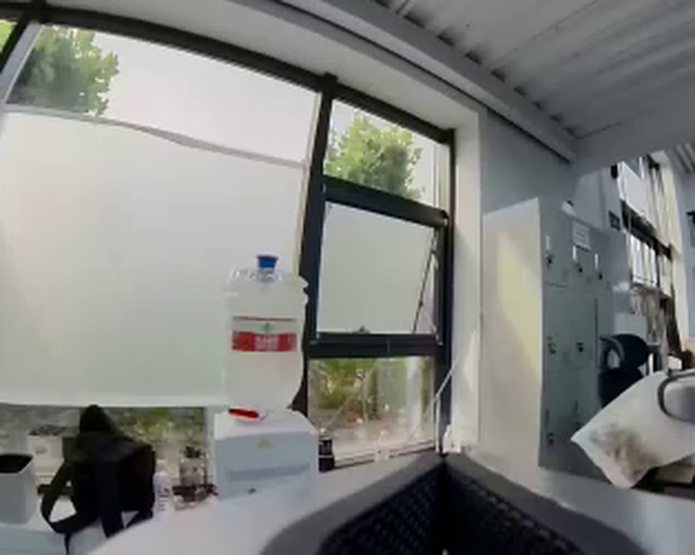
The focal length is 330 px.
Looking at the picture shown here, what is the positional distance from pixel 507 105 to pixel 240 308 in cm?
217.5

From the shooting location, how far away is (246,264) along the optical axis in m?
1.686

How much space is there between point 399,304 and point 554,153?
1954 millimetres

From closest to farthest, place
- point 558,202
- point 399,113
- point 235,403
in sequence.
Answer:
point 235,403 < point 558,202 < point 399,113

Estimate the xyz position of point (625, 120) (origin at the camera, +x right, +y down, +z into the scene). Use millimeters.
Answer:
(2243, -1420, 2047)

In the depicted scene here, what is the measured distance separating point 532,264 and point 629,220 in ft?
12.627

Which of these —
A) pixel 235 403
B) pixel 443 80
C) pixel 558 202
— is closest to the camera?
pixel 235 403

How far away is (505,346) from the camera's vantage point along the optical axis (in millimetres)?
1583

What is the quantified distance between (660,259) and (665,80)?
4.518m

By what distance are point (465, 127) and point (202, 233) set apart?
5.840 ft

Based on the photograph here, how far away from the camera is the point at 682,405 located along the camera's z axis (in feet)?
0.368

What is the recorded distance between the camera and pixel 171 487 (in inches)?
51.34

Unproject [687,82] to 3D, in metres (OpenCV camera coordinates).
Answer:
(2.304, -1.518, 1.414)

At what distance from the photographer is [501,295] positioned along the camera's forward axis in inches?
65.52

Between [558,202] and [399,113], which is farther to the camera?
[399,113]

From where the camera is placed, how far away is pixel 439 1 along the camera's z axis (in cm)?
158.0

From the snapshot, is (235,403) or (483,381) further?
(483,381)

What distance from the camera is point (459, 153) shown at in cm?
215.8

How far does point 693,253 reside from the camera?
14.669 feet

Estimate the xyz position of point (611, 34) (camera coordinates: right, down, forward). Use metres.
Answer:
(1.497, -1.581, 1.381)

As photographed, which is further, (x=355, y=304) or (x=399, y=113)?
(x=399, y=113)

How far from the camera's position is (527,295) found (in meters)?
1.490

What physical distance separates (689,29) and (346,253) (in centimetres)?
255.0
